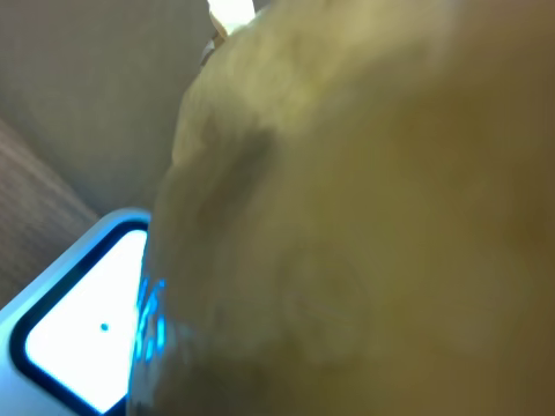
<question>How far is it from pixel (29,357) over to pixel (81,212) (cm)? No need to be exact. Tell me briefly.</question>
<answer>The distance of pixel (29,357) from pixel (81,212) is about 14 centimetres.</answer>
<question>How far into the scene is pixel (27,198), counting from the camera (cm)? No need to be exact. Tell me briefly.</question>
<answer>The distance between the lens and pixel (27,198) is 24 centimetres.</answer>
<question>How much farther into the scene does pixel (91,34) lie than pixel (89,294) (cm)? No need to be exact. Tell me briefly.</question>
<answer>Depth-wise, pixel (91,34) exceeds pixel (89,294) by 7 centimetres.</answer>
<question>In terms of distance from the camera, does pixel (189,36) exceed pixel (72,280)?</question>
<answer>Yes</answer>
